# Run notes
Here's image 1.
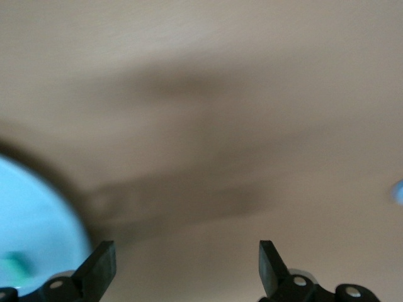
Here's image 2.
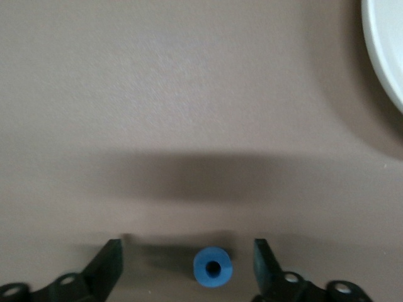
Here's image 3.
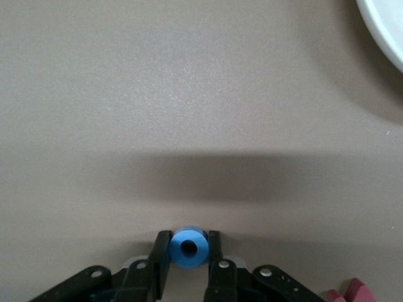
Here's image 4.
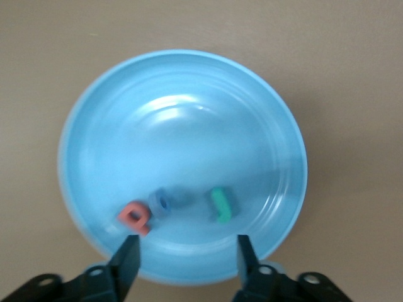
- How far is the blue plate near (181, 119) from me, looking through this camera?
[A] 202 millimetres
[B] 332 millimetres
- [A] 202 millimetres
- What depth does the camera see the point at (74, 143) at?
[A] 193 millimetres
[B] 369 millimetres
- [A] 193 millimetres
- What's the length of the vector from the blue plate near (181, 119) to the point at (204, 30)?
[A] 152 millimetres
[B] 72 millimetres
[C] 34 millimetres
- [B] 72 millimetres
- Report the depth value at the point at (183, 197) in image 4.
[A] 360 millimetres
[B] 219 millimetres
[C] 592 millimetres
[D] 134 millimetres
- [B] 219 millimetres
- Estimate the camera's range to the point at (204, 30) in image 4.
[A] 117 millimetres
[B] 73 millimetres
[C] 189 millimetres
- [C] 189 millimetres
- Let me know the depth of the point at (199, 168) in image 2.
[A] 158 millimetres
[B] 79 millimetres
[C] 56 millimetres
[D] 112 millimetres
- [A] 158 millimetres
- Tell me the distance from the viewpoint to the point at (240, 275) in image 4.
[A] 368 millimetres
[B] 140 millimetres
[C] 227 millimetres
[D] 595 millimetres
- [B] 140 millimetres
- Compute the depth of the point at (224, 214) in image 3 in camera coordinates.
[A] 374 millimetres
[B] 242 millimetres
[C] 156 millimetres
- [C] 156 millimetres
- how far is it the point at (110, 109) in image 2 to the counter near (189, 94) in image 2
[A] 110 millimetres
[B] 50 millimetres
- [B] 50 millimetres
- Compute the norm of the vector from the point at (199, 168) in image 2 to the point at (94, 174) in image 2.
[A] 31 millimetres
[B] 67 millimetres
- [B] 67 millimetres
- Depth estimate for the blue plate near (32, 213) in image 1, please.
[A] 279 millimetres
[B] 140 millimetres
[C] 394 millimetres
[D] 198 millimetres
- [D] 198 millimetres
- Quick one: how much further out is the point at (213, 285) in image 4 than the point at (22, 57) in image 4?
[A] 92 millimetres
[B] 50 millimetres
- [B] 50 millimetres
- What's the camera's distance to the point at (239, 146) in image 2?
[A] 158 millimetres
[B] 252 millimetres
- [A] 158 millimetres
